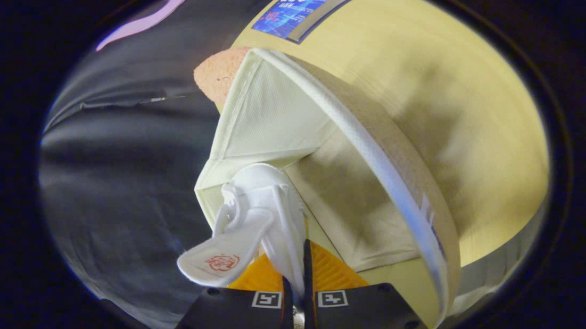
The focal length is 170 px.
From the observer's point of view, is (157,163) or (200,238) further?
(157,163)

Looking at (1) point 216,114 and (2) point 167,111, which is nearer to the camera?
(2) point 167,111

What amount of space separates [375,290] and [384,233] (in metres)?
0.202

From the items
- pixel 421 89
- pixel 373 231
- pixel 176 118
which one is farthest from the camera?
pixel 176 118

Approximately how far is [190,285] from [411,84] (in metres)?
0.629

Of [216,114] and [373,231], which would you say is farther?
[216,114]

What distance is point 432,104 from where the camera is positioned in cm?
16.0

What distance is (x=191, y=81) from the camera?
556 millimetres

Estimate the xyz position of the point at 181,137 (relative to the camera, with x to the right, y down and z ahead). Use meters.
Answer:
(-0.417, -0.124, 0.553)

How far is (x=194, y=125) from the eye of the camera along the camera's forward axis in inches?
24.22

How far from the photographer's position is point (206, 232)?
0.394 metres

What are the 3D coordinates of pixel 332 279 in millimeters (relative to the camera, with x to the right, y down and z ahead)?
(22, 74, 77)

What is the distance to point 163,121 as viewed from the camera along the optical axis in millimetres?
507

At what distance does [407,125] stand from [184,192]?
0.543 meters

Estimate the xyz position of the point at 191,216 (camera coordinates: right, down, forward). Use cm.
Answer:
(-27.8, 15.6, 40.0)

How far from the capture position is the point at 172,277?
0.256m

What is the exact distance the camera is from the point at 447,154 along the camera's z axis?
16.1 cm

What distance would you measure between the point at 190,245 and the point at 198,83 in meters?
0.462

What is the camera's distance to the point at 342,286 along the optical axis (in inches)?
2.72

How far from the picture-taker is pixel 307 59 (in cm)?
25.9

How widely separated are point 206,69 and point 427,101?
407 millimetres

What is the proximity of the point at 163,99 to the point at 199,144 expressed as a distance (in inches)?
11.94

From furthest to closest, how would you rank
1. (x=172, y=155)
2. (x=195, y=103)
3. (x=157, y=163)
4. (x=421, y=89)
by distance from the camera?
(x=195, y=103), (x=172, y=155), (x=157, y=163), (x=421, y=89)
